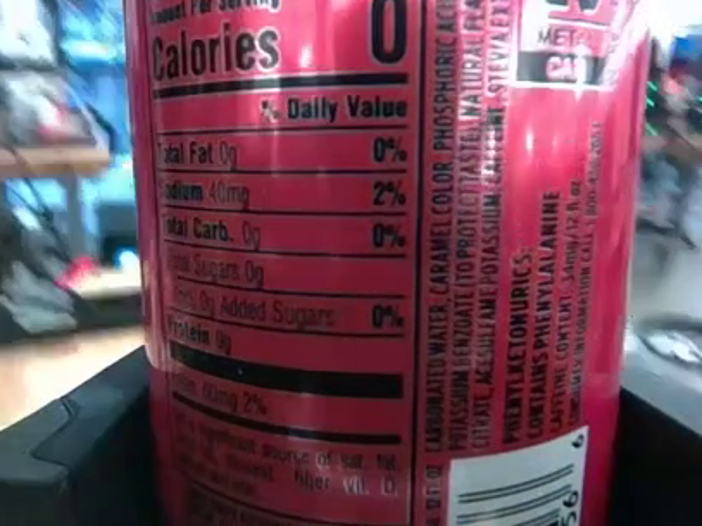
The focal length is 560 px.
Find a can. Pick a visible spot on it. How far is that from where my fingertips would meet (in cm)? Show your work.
Where the fingertips would meet: at (382, 359), depth ≈ 10.9 cm
Can: at (388, 100), depth ≈ 5.7 cm
Forward = object depth − fingertip depth = 5.7 − 10.9 = -5.2 cm
Right of the fingertips ≈ -0.4 cm
Down from the fingertips ≈ -3.5 cm
Total distance = √(forward² + right² + down²) = √((-5.2)² + (-0.4)² + (-3.5)²) = 6.3 cm
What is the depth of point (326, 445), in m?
0.06
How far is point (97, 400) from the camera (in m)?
0.07
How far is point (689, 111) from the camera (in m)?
3.29
